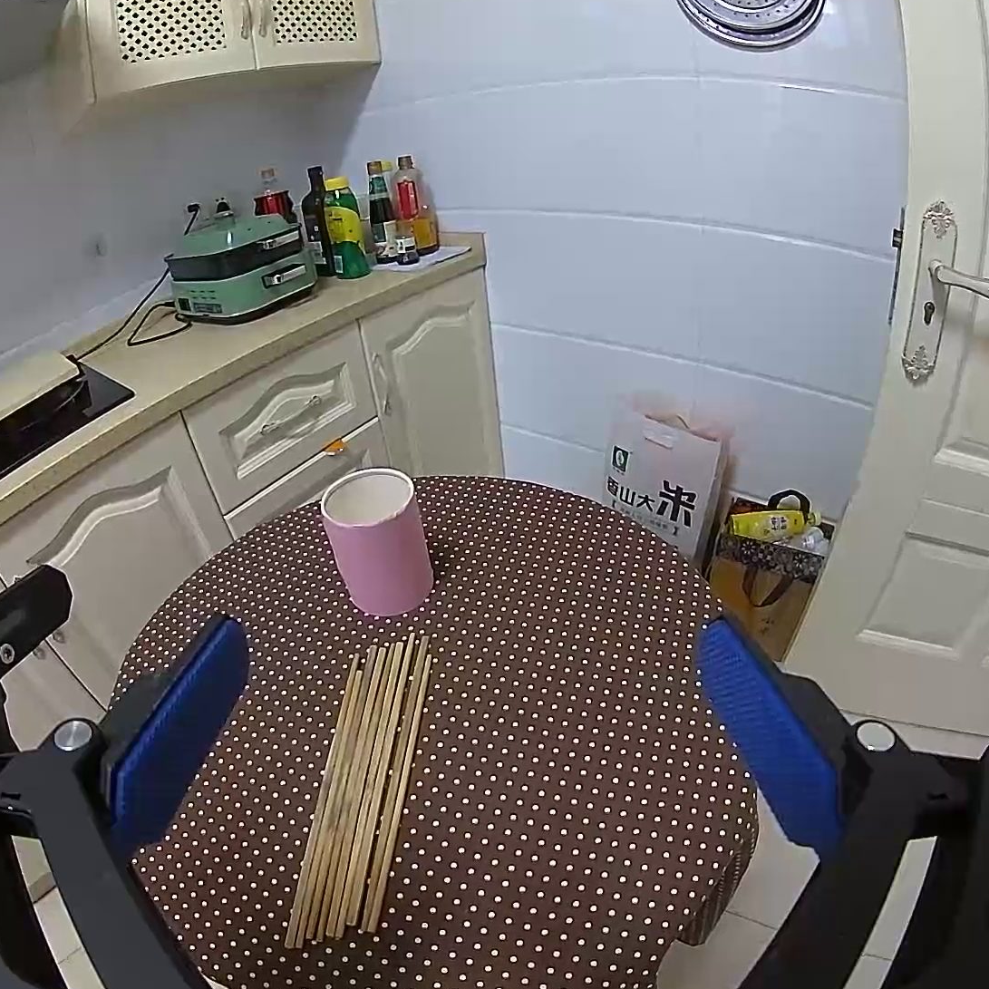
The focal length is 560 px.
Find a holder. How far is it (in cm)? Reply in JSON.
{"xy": [378, 543], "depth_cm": 43.2}
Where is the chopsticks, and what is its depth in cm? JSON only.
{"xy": [364, 788], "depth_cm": 33.6}
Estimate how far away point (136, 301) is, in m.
1.149
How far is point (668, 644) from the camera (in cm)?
41.6
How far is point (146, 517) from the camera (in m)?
0.789
